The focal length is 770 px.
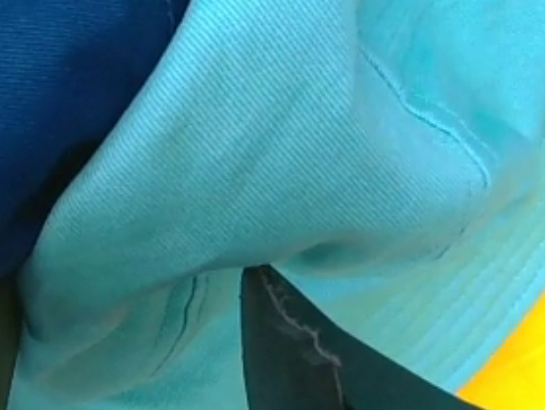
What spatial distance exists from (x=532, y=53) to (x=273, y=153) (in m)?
0.069

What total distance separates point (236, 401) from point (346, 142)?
9.2cm

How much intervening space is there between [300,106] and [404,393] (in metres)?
0.048

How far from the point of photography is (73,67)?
10.1cm

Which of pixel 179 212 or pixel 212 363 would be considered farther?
pixel 212 363

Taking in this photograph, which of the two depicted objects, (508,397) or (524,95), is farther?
(508,397)

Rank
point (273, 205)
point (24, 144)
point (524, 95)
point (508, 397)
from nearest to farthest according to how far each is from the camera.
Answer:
point (24, 144) < point (273, 205) < point (524, 95) < point (508, 397)

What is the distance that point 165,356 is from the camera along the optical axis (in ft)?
0.544

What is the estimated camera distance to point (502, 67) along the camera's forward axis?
0.159 metres

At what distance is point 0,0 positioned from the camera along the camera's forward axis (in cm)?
9.6

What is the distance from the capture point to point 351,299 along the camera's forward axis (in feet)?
0.613

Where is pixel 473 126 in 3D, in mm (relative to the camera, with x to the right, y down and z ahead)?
(39, -16, 159)

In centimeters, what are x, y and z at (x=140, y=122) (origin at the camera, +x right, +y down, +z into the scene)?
(-1.9, -1.2, 11.0)

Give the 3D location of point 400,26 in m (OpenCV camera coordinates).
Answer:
(0.023, -0.033, 0.146)

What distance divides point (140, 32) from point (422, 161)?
0.056 meters

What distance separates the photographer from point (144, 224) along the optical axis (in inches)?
4.64

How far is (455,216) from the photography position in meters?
0.144

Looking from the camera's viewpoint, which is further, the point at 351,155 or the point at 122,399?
the point at 122,399

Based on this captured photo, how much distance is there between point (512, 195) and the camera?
7.13 inches

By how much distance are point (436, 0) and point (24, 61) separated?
84 mm

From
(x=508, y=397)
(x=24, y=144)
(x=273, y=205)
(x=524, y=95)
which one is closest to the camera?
(x=24, y=144)

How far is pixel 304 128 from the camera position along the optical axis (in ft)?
0.391
